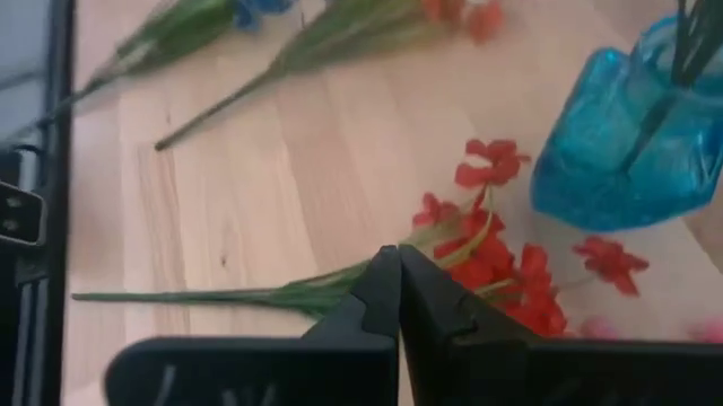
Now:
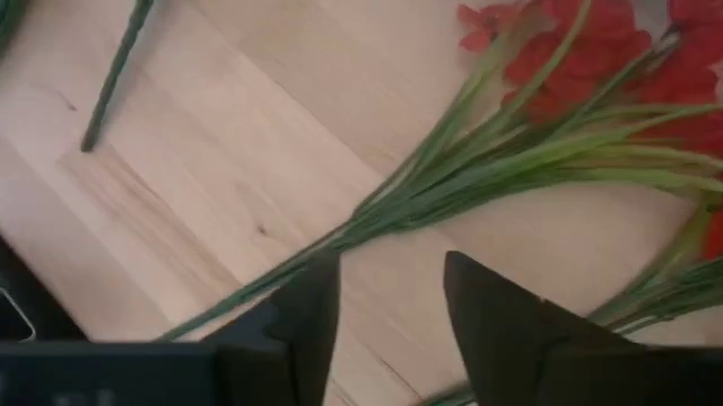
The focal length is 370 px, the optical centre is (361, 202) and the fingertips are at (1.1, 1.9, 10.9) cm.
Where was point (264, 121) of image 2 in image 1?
[271, 195]
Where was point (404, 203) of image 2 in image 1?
[319, 297]
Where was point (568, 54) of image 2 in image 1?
[469, 259]
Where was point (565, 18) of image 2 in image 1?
[473, 231]
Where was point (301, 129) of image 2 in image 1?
[289, 212]
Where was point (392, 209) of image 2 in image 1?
[309, 296]
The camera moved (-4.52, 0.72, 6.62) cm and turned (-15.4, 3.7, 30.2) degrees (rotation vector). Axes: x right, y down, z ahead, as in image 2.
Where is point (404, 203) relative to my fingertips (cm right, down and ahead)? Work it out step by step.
In image 1: (319, 297)
Lens distortion: small
Without the rotation = (319, 297) rotated by (15.4, -3.7, -30.2) degrees = (324, 214)
Parallax in x = 324 - 404 = -80 px
Pixels from centre = 324 - 361 = -37 px
Depth = (focal length * move right - pixels from centre * move ahead) / parallax = (370 * (-4.52) - (-37) * 6.62) / (-80) = (-1672.4 - (-244.94)) / (-80) = -1427.46 / (-80) = 17.8 cm
Right of the camera = (x - centre x) * depth / focal length = (404 - 361) * 17.8 / 370 = 2.1 cm
Down from the camera = (y - centre y) * depth / focal length = (203 - 202) * 17.8 / 370 = 0.0 cm
From the fingertips = (right, down, depth) - fingertips = (2.1, 0.0, 17.8) - (1.1, 1.9, 10.9) = (1.0, -1.9, 6.9) cm
Would closing now pinch that exact spot? no
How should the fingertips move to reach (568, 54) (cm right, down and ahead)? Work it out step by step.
In image 1: (469, 259)
Lens distortion: small
Without the rotation = (469, 259) rotated by (15.4, -3.7, -30.2) degrees = (434, 107)
Parallax in x = 434 - 568 = -134 px
Pixels from centre = 434 - 361 = 73 px
Depth = (focal length * move right - pixels from centre * move ahead) / parallax = (370 * (-4.52) - 73 * 6.62) / (-134) = (-1672.4 - 483.26) / (-134) = -2155.66 / (-134) = 16.1 cm
Right of the camera ≈ 9.2 cm
Down from the camera ≈ -6.5 cm
From the fingertips = (right, down, depth) - fingertips = (9.2, -6.5, 16.1) - (1.1, 1.9, 10.9) = (8.1, -8.4, 5.2) cm
Would closing now pinch that exact spot? no
